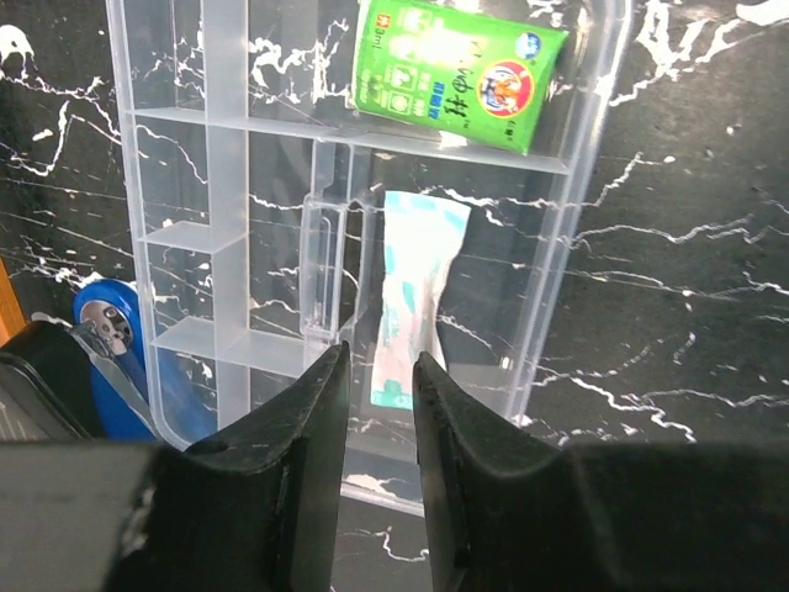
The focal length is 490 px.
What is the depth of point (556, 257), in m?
0.174
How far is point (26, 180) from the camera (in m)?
0.214
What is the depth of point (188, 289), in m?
0.217
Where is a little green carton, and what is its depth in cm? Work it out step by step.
Pixel: (466, 74)
Edge pixels: (355, 52), (545, 92)
Size in pixels = sqrt((545 - 355)^2 + (92 - 52)^2) = 194 px
Actual size ≈ 5.6 cm
Distance = focal length * actual size / size in pixels = 490 * 5.6 / 194 = 14.1 cm
